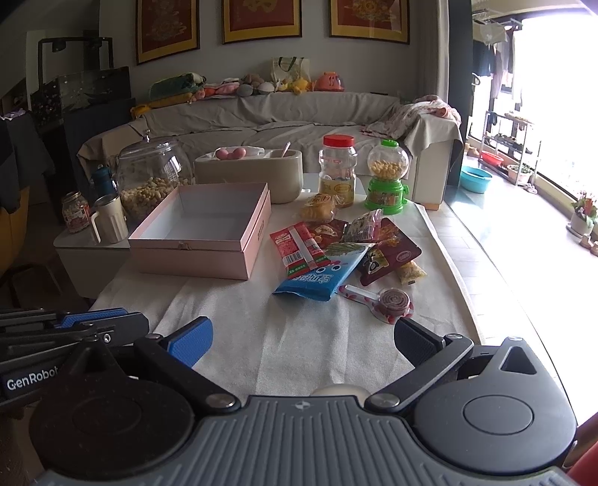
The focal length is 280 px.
Prompt: I want to know how far the surface at 149,58 is from the camera. (Unit: m) No need to be exact.
Response: 1.9m

Prompt: What depth would a depth sensor at the camera report for the surface at 332,18 (m)? No need to be exact.
Response: 1.7m

Prompt: How far away does the surface at 176,230 sit from the point where this was shot (m)? No need to be exact.
Response: 0.5m

Prompt: Distance of the surface at 280,38 from the lens (m)? No need to be exact.
Response: 1.8m

Prompt: Compute the depth of the surface at 486,147 in camera coordinates. (Unit: m) No need to be exact.
Response: 3.1m

Prompt: I'd like to know the distance between the surface at 486,147 and the surface at 119,400. (Unit: m) No need to be exact.
Response: 4.4m

